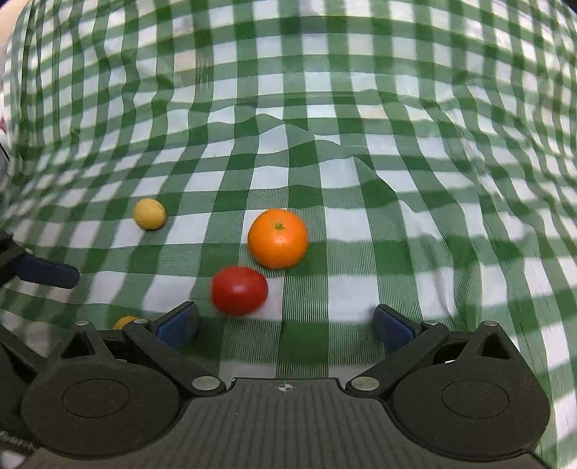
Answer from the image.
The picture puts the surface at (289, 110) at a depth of two hundred ninety-four millimetres.
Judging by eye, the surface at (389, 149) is two hundred fifty-four millimetres from the camera.
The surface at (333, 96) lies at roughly three hundred two millimetres from the camera.
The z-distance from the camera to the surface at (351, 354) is one hundred thirty-four millimetres.
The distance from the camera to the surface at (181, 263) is one hundred eighty millimetres.
